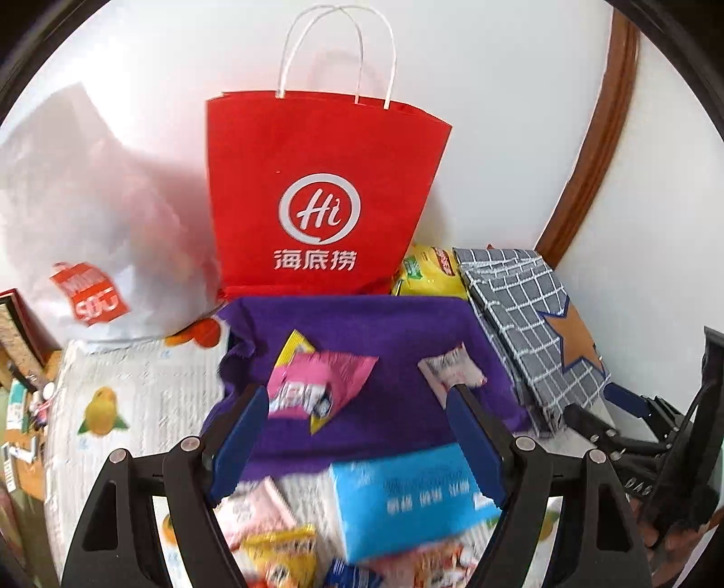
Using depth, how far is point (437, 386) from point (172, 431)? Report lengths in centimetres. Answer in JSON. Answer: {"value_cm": 31.3}
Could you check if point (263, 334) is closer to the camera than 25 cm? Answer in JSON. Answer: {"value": false}
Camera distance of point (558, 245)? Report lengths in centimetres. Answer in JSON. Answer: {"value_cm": 54.3}
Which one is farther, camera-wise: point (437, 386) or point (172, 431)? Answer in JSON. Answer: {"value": "point (437, 386)"}
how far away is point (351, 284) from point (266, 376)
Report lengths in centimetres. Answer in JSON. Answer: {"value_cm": 15.6}
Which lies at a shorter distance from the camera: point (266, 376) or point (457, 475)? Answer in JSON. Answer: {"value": "point (457, 475)"}
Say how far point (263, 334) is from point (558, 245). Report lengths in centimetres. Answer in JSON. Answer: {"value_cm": 68.1}
